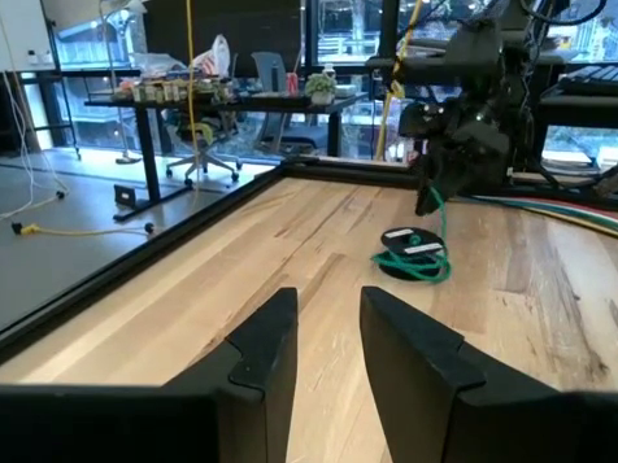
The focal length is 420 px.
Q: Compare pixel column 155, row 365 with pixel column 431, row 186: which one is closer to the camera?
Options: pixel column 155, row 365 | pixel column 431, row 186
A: pixel column 155, row 365
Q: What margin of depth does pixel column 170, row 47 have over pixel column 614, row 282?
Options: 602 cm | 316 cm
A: 316 cm
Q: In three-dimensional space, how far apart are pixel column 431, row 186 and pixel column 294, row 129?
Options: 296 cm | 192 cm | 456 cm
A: 296 cm
